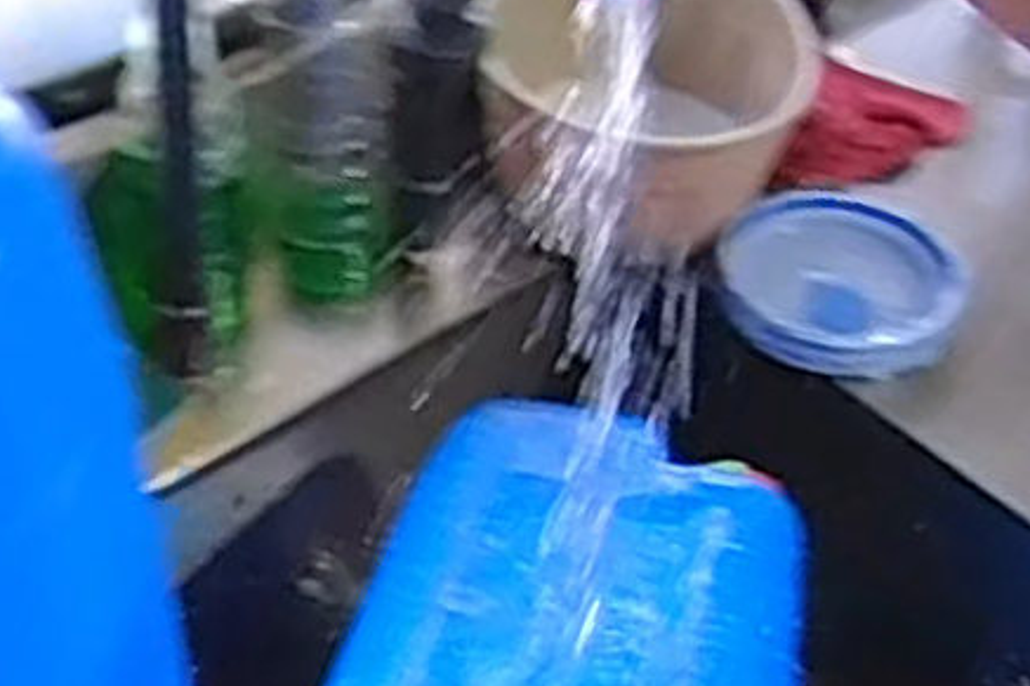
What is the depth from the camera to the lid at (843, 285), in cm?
83.3
